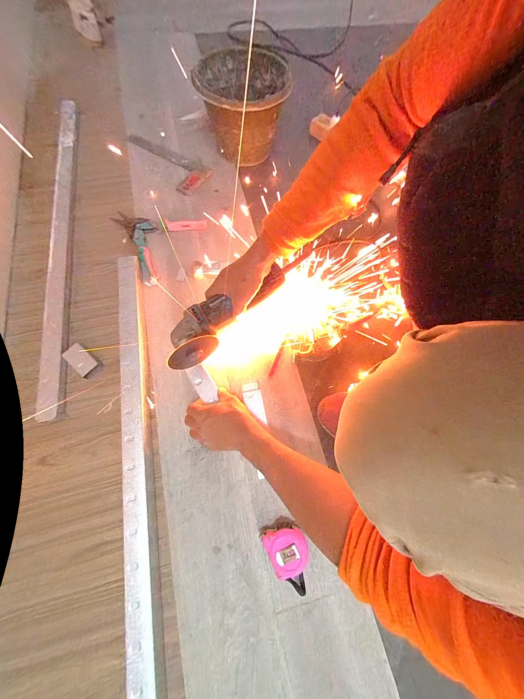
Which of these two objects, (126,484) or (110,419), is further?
(110,419)

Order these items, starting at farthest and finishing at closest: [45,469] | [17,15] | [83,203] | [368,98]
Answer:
[17,15]
[83,203]
[45,469]
[368,98]

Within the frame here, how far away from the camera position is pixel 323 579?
40.8 cm

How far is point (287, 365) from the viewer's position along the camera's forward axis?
52.4 cm

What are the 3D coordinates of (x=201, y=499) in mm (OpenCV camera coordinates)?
(-109, 273, 437)

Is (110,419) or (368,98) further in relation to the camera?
(110,419)

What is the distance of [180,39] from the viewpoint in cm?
92.7

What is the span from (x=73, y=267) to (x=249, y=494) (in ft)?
2.094

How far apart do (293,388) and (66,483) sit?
0.456m

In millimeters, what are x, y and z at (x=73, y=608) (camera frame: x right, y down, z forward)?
(-298, 409, 381)

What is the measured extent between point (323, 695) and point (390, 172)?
724 millimetres

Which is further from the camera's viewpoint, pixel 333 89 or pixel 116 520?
pixel 333 89

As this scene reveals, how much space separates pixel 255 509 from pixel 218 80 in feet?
3.491

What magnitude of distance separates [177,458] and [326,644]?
0.381 meters

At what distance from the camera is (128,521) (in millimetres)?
389

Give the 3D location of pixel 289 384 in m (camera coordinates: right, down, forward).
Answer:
(0.058, 0.075, 0.517)

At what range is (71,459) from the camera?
1.470 ft

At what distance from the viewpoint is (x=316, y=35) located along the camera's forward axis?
108.8 cm

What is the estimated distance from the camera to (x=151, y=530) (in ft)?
1.351

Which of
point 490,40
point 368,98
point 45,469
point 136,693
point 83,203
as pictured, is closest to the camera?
point 490,40

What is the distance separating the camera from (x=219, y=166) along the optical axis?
719 millimetres

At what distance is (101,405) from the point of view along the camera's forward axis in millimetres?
479

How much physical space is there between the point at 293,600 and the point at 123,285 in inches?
26.34
